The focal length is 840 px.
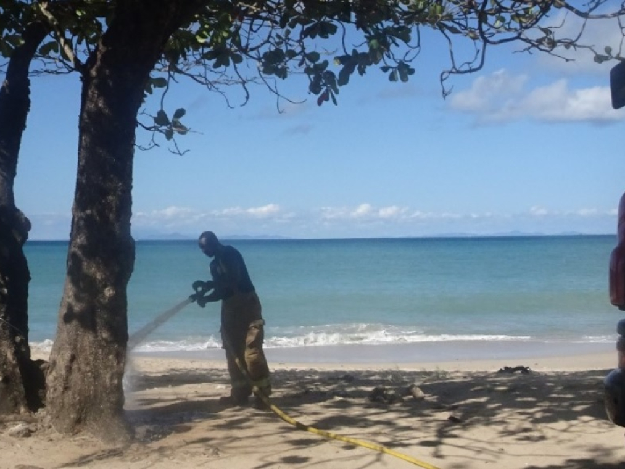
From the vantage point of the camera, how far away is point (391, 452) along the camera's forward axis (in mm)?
5745

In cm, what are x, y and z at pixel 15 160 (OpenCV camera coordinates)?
(-245, -61, 693)

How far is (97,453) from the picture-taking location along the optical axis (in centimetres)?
561

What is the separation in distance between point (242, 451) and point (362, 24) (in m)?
3.81

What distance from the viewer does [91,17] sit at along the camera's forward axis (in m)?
7.88

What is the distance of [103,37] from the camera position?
19.4 feet

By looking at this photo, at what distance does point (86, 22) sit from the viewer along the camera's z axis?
7891 mm

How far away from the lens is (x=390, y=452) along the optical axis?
5.75 meters

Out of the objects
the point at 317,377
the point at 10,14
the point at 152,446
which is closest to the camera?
the point at 152,446

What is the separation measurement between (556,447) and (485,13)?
3884 mm

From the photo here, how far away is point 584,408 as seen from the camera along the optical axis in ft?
23.9

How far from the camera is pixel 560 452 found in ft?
19.4

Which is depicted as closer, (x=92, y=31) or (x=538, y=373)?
(x=92, y=31)

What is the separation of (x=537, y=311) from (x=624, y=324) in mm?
23864

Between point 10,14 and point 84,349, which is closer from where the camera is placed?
point 84,349

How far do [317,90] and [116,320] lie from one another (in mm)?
2758

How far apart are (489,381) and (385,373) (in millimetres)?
2132

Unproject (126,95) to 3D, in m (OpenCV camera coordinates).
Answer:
(-1.31, -0.98, 5.91)

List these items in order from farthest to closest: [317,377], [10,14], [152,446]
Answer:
[317,377], [10,14], [152,446]

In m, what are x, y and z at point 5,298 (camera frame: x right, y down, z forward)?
(-2.31, 0.48, 6.31)

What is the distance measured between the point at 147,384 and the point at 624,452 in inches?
217

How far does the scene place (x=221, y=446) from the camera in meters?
5.89

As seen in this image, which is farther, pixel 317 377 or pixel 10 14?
pixel 317 377
